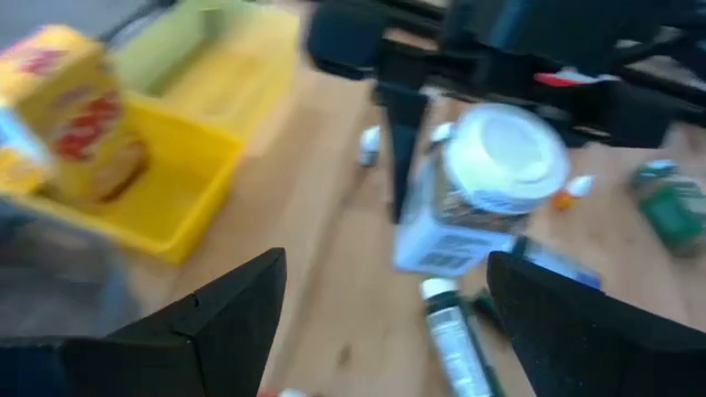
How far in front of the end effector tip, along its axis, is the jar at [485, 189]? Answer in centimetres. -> Roughly 2.5 centimetres ahead of the tips.
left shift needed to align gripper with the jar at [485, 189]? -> No.
